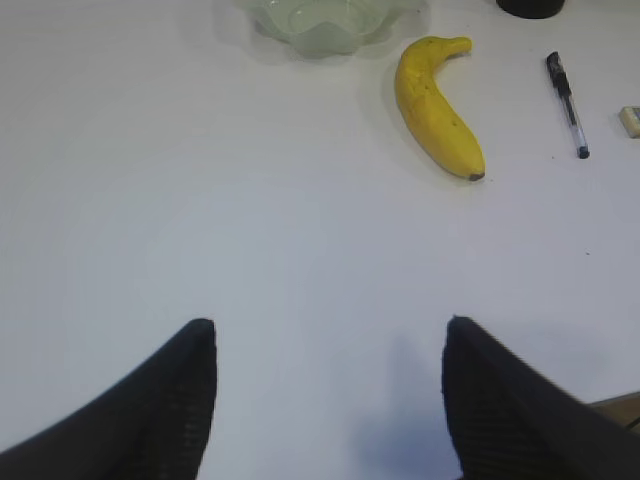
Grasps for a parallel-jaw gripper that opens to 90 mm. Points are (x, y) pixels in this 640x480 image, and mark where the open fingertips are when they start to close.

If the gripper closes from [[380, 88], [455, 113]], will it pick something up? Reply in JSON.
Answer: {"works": true}

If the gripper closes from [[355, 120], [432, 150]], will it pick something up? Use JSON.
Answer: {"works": false, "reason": "finger_hits_object"}

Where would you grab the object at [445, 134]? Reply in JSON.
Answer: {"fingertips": [[383, 127], [456, 101]]}

